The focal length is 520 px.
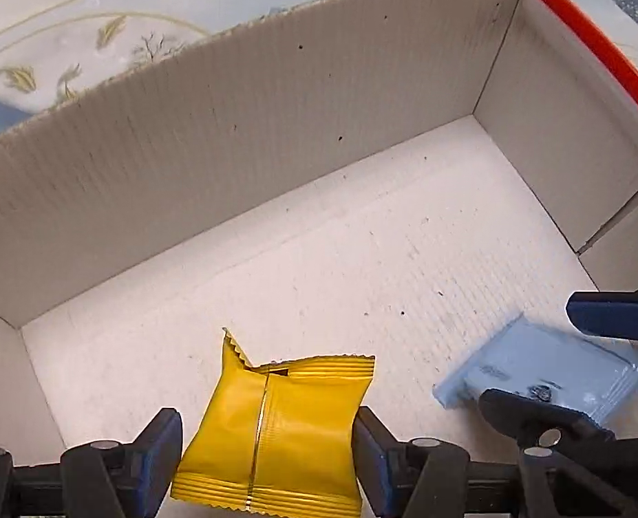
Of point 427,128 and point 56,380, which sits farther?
point 427,128

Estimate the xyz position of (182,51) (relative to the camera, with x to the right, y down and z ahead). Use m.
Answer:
(-0.041, -0.066, 0.150)

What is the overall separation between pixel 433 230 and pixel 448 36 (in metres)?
0.094

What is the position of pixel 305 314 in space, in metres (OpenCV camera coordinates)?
(-0.006, 0.025, 0.228)

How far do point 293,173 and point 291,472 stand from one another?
0.480 ft

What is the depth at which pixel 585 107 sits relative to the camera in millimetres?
200

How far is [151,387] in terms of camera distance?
0.688 feet

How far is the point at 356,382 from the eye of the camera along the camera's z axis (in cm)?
15.1

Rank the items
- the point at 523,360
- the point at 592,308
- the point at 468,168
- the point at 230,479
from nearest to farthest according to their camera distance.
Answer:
the point at 230,479, the point at 592,308, the point at 523,360, the point at 468,168

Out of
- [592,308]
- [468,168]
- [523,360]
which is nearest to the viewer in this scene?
[592,308]

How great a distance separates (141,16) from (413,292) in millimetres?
251

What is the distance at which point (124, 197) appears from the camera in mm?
189

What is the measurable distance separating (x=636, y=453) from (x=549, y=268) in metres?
0.158

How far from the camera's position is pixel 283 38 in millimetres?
167

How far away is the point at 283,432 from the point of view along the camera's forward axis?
0.136 meters

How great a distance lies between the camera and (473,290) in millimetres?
239

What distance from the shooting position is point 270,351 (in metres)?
0.220

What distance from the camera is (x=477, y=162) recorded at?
0.269m

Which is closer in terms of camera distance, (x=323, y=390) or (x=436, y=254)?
(x=323, y=390)

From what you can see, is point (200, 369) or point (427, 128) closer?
point (200, 369)

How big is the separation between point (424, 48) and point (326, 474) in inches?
6.88

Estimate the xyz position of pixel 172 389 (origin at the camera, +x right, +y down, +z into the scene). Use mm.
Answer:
(-63, 56, 210)

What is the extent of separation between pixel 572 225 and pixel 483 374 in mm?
100
